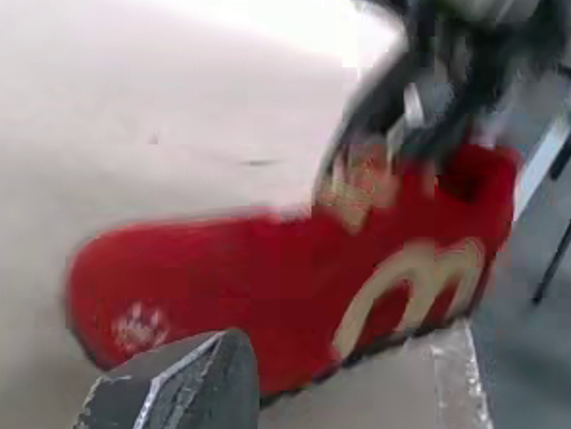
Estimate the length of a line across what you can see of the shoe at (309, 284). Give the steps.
Physical span ≈ 14.1 cm
Edge pixels: (81, 343), (509, 233)
Span in pixels = √((509 - 81)² + (343 - 233)²) = 442 px
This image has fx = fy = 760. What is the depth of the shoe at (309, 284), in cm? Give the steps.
Depth = focal length × physical span / span in pixels = 760 × 14.1 / 442 = 24.2 cm
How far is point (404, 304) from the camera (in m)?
0.246
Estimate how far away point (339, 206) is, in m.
0.230
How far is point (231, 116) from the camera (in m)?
0.409
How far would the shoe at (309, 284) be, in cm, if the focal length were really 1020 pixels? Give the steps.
Depth = focal length × physical span / span in pixels = 1020 × 14.1 / 442 = 32.5 cm
